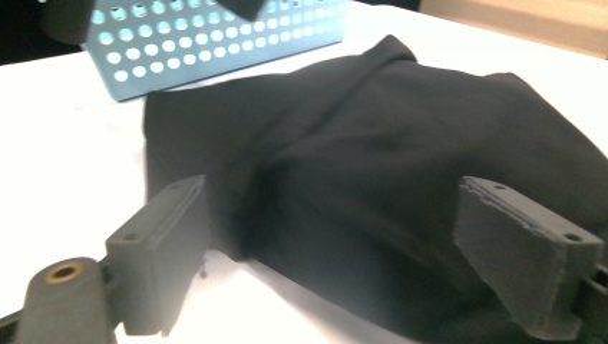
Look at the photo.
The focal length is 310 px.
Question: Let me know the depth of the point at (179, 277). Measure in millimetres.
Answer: 75

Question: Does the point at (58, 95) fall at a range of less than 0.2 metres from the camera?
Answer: no

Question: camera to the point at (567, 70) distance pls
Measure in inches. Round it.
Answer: 12

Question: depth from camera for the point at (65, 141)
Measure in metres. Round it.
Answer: 0.24

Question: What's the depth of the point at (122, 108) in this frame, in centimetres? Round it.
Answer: 27

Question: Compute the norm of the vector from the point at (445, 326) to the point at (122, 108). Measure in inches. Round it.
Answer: 11

